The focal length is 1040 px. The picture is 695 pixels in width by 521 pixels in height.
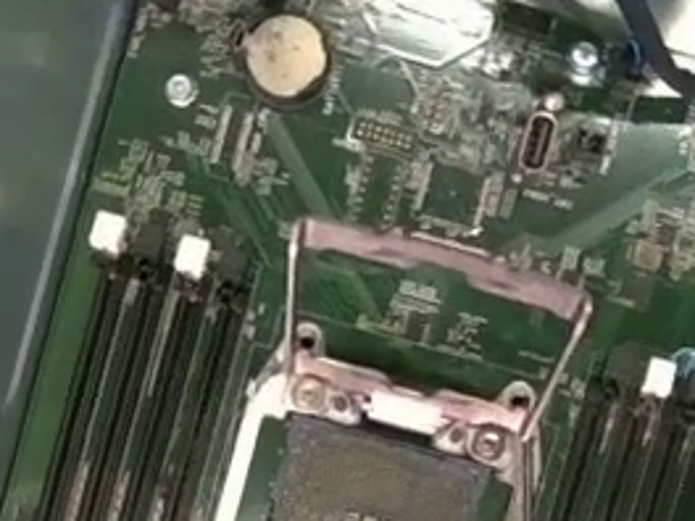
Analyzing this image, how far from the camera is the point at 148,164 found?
275 millimetres

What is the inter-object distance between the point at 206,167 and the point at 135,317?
0.138ft

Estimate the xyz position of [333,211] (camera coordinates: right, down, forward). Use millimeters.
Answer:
(-3, -12, 270)

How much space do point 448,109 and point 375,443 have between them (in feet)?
0.28

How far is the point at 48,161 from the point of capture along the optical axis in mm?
255

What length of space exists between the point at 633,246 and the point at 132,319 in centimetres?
12.7

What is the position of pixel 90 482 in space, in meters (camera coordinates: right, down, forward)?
(-0.064, 0.056, 0.263)

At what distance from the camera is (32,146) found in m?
0.24

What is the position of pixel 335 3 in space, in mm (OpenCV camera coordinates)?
(-2, -64, 276)

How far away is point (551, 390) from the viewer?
259 mm

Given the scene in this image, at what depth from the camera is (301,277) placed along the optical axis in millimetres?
268

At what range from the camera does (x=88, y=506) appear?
26.2 centimetres

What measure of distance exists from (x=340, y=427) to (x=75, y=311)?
74 millimetres

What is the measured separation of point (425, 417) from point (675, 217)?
0.270 ft

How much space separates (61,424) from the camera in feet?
0.87

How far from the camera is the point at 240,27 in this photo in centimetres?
27.0

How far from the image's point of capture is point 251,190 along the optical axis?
0.27 metres

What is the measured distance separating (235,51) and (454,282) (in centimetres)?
7.9
